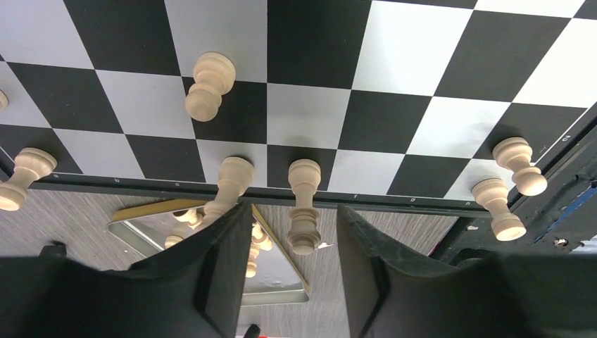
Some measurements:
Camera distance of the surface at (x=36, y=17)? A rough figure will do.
110 mm
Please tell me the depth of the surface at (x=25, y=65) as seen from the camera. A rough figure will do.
124 mm
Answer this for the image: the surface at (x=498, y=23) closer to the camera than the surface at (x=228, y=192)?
Yes
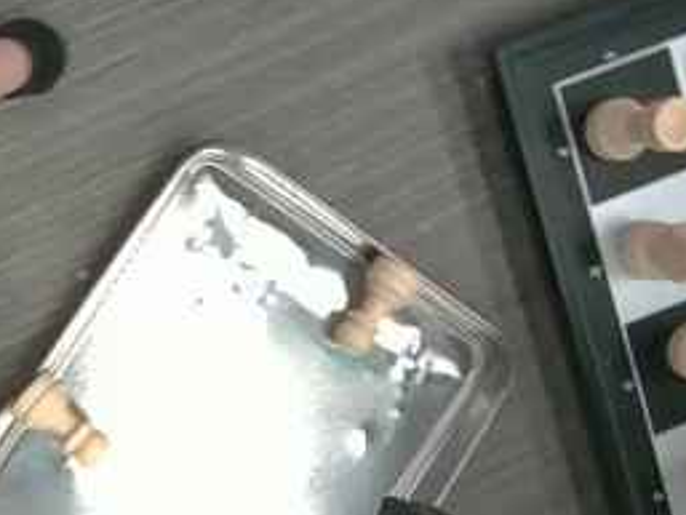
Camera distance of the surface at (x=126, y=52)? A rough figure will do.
320 mm
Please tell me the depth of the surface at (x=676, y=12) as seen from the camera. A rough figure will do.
354 mm
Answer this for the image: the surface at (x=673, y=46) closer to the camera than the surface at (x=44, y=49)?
No
